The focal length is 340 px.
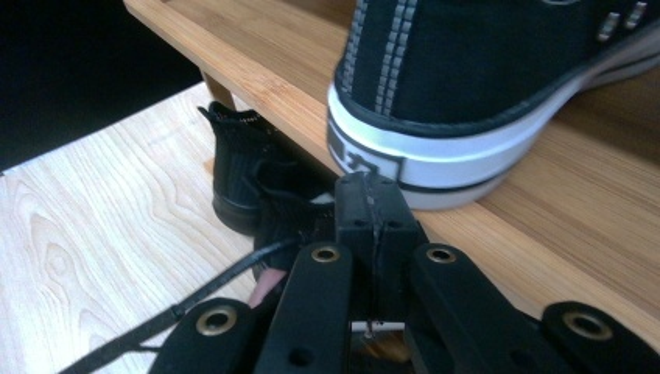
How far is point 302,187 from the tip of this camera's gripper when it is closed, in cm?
11.9

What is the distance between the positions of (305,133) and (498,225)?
0.08 meters

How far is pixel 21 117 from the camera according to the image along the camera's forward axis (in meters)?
0.59

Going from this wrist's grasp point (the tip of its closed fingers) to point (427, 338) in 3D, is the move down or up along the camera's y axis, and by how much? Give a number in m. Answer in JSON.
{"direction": "down", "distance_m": 0.026}

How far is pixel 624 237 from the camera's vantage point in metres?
0.11

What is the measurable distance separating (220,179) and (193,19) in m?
0.13

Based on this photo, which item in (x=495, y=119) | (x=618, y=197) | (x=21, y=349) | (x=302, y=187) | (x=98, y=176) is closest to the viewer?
(x=495, y=119)

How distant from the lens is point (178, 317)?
18.0cm

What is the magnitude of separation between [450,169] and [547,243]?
4.2cm

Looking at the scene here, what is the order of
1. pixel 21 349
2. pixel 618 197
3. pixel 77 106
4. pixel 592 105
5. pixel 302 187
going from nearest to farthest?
pixel 618 197 → pixel 592 105 → pixel 302 187 → pixel 21 349 → pixel 77 106

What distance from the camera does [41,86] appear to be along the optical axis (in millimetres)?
587

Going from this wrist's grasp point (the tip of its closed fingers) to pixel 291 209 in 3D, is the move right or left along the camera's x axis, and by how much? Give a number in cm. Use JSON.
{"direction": "left", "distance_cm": 3.2}

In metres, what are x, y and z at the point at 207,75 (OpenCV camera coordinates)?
(-0.118, -0.107, 0.327)

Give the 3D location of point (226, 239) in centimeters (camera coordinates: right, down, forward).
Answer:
(-10.3, 5.3, 33.8)

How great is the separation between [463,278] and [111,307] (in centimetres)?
33.1

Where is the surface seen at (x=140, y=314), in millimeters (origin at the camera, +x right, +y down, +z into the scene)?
(-164, 111, 292)

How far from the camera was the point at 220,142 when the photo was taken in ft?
0.89

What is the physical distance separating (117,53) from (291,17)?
54.5cm

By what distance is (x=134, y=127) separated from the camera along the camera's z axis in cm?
46.6

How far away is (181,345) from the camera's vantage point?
52 millimetres

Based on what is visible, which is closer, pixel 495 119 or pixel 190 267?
pixel 495 119

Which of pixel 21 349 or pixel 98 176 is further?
pixel 98 176

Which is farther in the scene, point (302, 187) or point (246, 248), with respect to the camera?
point (246, 248)

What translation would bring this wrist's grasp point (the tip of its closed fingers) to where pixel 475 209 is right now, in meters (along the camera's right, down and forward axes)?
(0.043, 0.002, 0.008)

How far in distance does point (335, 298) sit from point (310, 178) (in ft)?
0.59

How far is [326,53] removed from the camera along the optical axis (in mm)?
198

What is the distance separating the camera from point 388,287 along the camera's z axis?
82 mm
